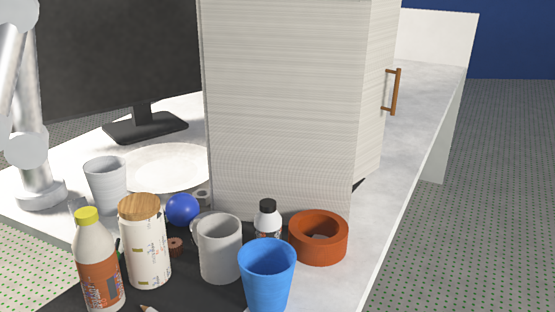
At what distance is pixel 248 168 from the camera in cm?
80.8

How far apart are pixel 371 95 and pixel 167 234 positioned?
51.2 cm

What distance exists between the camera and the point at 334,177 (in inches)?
31.02

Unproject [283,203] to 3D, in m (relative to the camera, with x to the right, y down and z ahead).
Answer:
(0.011, 0.092, 0.831)

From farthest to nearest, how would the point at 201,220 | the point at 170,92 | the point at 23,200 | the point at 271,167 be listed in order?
the point at 170,92
the point at 23,200
the point at 271,167
the point at 201,220

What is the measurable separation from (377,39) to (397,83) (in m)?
0.11

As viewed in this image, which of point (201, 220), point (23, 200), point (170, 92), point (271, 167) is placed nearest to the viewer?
point (201, 220)

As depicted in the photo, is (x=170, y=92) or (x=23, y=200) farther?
(x=170, y=92)

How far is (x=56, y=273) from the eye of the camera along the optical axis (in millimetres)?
1611

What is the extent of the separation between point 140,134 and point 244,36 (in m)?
0.63

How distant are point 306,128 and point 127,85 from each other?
0.66 meters

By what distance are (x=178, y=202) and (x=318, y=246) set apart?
28.0 cm

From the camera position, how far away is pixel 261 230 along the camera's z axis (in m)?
0.73

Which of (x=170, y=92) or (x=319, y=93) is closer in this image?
(x=319, y=93)

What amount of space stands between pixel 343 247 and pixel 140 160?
58.3 centimetres

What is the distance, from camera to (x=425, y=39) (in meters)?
1.98

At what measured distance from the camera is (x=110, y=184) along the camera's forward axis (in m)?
0.83

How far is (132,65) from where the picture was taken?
1183mm

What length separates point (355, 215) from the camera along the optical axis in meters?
0.89

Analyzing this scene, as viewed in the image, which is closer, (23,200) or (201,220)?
(201,220)

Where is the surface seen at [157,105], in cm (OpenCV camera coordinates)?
(-40.9, -17.2, 145.6)

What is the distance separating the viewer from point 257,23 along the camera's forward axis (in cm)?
68.4

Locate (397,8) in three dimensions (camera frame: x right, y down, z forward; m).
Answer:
(0.251, -0.308, 0.888)
